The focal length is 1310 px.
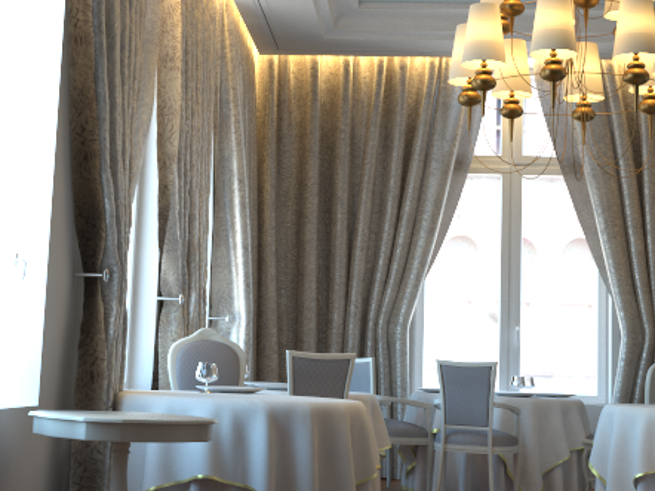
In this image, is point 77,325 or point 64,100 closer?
point 64,100

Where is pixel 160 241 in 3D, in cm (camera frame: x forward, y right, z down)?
(918, -117, -3)

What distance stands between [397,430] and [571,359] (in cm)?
883

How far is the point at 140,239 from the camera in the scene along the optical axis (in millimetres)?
9303

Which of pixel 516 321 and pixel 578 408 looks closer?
pixel 578 408

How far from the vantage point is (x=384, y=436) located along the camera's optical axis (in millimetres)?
9752

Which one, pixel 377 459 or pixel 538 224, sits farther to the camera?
pixel 538 224

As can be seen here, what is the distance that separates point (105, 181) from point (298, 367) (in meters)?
2.31

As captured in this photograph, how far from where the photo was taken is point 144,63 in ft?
26.4

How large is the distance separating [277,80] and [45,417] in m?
7.93

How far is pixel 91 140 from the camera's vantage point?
6.71 m

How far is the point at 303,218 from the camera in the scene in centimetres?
1276

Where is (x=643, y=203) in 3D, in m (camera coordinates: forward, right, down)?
(12.63, 2.99, -0.40)

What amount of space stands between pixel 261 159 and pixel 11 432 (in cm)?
717

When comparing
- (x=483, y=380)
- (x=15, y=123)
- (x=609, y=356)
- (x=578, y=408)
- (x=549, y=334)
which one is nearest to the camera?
(x=15, y=123)

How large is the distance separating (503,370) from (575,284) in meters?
6.74

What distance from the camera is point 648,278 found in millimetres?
12534

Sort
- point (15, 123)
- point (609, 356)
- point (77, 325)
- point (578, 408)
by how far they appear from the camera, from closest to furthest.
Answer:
point (15, 123), point (77, 325), point (578, 408), point (609, 356)

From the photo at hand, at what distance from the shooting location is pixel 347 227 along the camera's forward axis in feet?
41.8

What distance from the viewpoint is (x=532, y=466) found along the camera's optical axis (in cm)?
1081

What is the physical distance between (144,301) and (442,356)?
35.0 ft

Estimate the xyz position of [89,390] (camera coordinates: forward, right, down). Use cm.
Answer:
(675, -122, 74)

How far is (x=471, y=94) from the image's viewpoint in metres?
7.99
